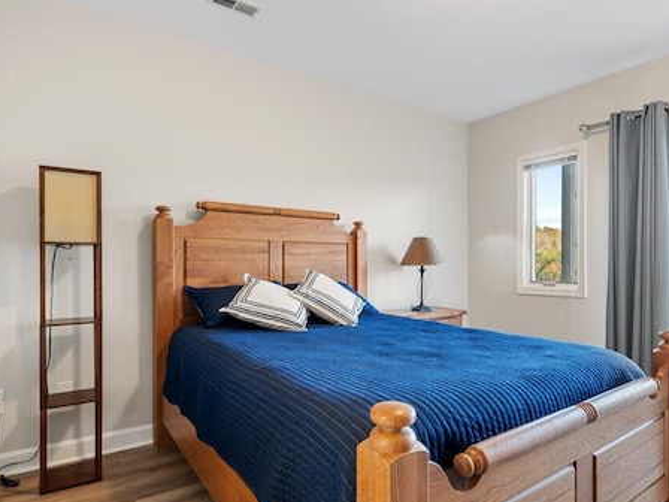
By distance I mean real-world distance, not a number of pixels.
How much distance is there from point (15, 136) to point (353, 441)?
7.77ft

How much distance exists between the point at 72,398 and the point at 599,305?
3.44m

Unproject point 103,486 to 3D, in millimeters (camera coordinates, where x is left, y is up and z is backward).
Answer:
(1081, -1108, -2149)

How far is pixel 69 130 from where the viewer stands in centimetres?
250

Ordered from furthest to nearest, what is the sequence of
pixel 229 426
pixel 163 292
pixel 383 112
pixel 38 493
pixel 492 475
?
pixel 383 112 > pixel 163 292 > pixel 38 493 > pixel 229 426 > pixel 492 475

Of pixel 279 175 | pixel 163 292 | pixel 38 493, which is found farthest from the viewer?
pixel 279 175

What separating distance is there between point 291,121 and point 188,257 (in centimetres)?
126

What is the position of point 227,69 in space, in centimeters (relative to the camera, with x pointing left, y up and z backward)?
(70, 120, -304)

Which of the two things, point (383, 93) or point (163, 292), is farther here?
point (383, 93)

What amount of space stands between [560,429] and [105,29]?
9.69 feet

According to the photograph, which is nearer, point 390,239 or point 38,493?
point 38,493

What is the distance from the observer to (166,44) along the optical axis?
2.81 meters

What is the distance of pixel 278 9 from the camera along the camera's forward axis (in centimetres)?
254

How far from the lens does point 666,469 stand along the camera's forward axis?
5.29 feet

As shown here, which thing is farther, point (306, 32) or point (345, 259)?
point (345, 259)

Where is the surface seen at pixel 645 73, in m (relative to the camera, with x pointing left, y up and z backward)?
(-2.15, 1.22, -3.04)

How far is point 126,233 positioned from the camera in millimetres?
2633

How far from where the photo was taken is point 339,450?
101cm

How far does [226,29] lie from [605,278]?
313 cm

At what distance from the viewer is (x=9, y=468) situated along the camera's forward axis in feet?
7.52

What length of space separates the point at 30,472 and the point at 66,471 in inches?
7.6

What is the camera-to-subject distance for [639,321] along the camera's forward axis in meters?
2.86

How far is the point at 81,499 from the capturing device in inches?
79.7
